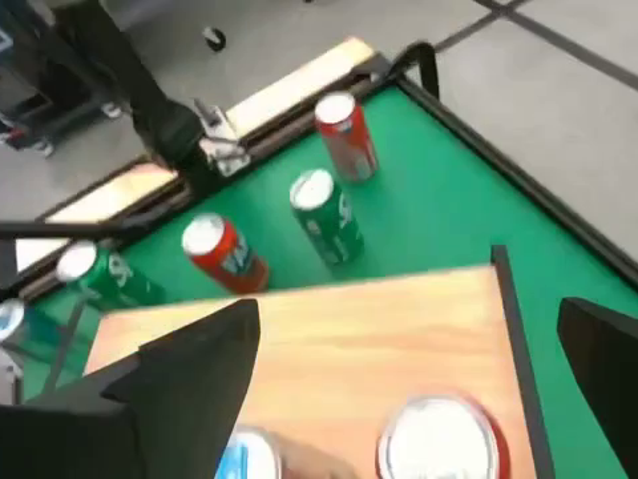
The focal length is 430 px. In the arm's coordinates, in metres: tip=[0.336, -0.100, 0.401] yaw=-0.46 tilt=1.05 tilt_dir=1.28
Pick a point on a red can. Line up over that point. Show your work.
Red can: pixel (437, 439)
Going straight down, the gripper lands at: (460, 433)
Error right in the image ≈ -0.011 m
Error up in the image ≈ -0.002 m
Image right, in the arm's axes = (cos(yaw), sin(yaw)) = (cos(-0.46), sin(-0.46)) = (0.896, -0.444)
Image up, in the arm's axes = (-sin(yaw), cos(yaw)) = (0.444, 0.896)
Move = error right · image right + error up · image up = -0.011 · (0.896, -0.444) + (-0.002) · (0.444, 0.896) = (-0.011, 0.003) m
New position = tip + move = (0.336, -0.100) + (-0.011, 0.003) = (0.325, -0.097) m
Distance to move = √((-0.011)² + 0.003²) = 0.011 m
Lined up before the move (within 0.02 m)? 0.011 < 0.02, so yes
